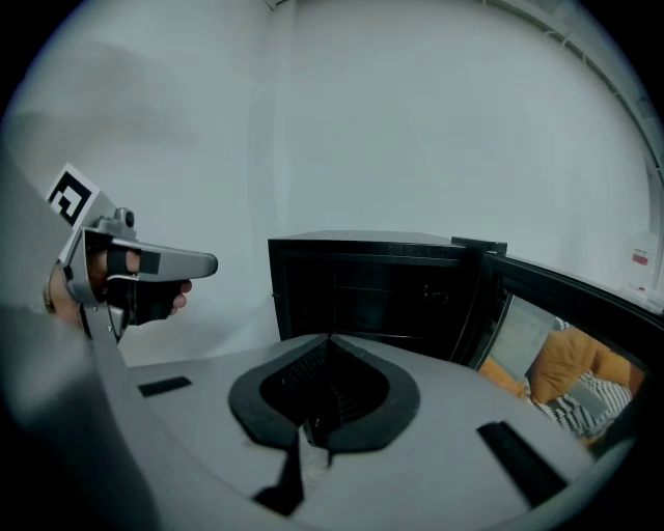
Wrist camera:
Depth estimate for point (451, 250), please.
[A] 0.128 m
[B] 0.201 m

B

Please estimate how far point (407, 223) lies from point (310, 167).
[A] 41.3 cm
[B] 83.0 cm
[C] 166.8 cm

A

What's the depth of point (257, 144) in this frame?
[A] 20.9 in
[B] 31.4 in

A

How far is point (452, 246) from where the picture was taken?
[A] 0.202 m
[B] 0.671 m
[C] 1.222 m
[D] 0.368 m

A

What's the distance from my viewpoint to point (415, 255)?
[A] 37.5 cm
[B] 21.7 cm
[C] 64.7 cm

B

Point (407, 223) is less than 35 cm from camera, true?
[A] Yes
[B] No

B

